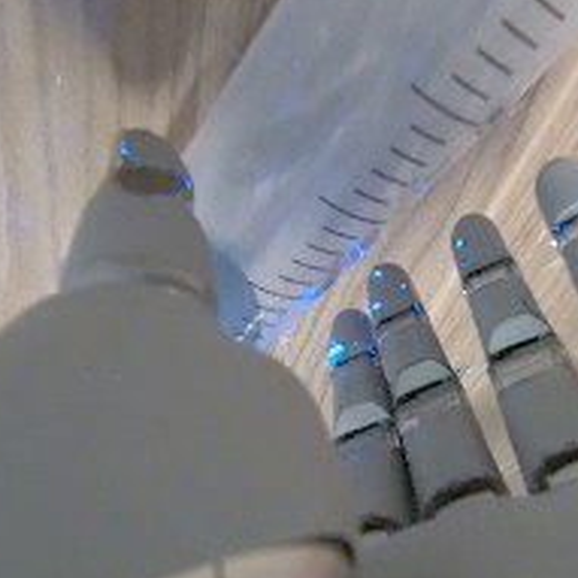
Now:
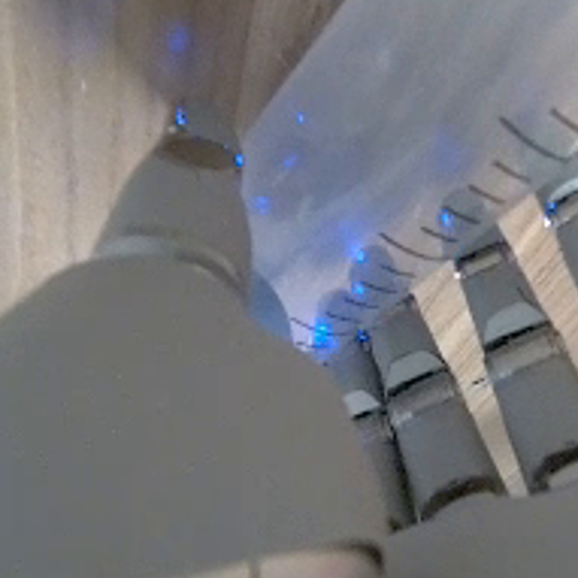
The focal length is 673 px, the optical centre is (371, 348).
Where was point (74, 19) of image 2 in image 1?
[47, 17]
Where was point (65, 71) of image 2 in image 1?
[40, 64]
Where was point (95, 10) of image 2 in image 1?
[65, 8]
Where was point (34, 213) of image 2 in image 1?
[18, 200]
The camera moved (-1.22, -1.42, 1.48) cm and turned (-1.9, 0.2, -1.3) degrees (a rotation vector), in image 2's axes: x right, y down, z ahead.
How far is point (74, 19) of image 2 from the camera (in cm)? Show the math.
Match in image 1: (47, 17)
Lens distortion: small, but non-square pixels can throw off triangulation
Estimated depth ≈ 12.3 cm
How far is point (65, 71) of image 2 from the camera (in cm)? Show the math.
Match in image 1: (40, 64)
Lens distortion: small, but non-square pixels can throw off triangulation
Estimated depth ≈ 13.1 cm
